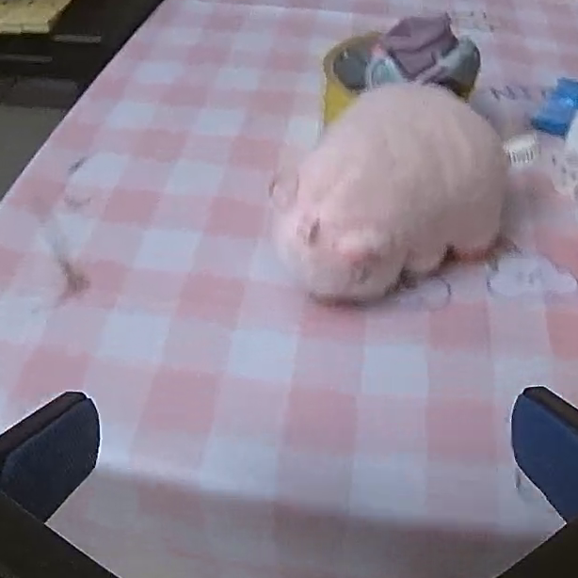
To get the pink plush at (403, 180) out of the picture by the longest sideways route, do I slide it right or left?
left
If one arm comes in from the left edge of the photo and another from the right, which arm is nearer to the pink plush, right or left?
right
